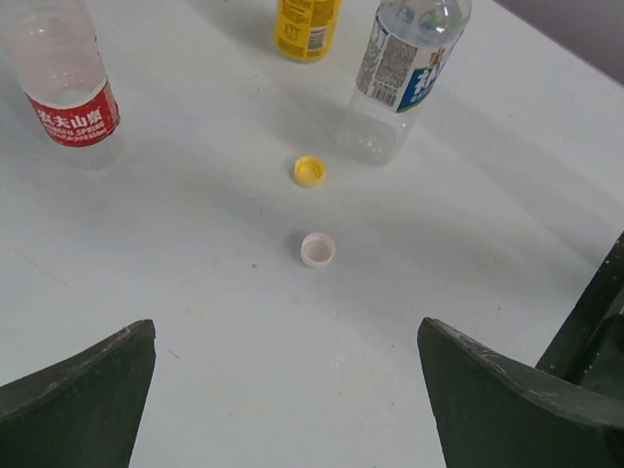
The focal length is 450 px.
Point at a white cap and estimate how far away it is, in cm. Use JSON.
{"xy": [317, 245], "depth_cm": 42.1}
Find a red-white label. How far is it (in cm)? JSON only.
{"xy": [83, 124], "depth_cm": 36.9}
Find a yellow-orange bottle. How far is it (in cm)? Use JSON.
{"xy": [305, 20], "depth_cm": 47.2}
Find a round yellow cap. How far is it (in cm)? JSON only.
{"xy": [309, 170], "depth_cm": 45.5}
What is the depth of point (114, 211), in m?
0.414
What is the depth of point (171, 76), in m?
0.486
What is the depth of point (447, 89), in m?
0.533
